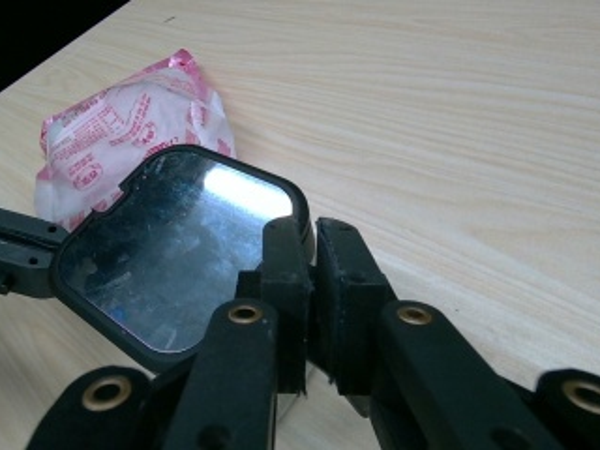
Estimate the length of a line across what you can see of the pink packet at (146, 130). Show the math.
Real size ≈ 13.8 cm
Endpoints: (36, 180), (219, 98)
Size in pixels = sqrt((219 - 36)^2 + (180 - 98)^2) = 201 px
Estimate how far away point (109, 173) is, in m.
0.239
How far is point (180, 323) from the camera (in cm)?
10.1
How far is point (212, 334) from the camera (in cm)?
6.5
